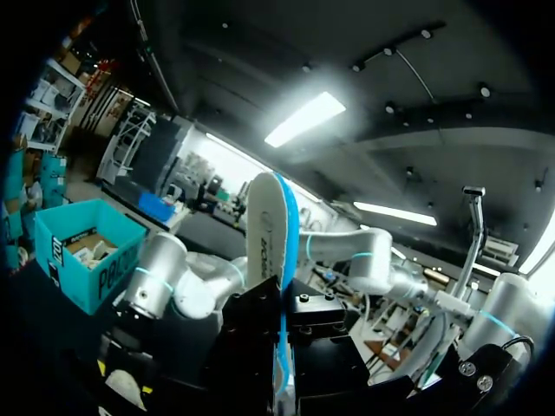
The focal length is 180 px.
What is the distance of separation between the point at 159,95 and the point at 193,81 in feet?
3.481

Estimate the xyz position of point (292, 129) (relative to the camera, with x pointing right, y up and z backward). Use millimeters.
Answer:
(139, 1178, -2401)

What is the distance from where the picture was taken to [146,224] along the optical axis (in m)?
1.144

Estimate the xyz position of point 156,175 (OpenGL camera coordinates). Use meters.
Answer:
(-1.259, 0.374, -1.486)

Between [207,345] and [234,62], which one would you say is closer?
[207,345]

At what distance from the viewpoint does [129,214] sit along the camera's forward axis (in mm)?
1102

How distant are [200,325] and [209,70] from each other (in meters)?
3.897

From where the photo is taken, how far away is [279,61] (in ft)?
6.088

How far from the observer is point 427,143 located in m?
1.577

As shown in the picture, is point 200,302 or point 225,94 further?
point 225,94

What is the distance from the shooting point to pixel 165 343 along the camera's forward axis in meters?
0.329

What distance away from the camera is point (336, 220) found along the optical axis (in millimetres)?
5003

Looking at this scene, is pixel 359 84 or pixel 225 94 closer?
pixel 359 84

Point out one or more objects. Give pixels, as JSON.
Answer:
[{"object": "insole", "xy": [270, 251]}]

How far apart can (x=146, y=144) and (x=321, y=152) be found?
2.986 metres

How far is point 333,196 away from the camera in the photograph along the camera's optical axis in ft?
15.908

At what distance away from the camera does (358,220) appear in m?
5.045

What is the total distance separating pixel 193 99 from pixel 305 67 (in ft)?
11.289
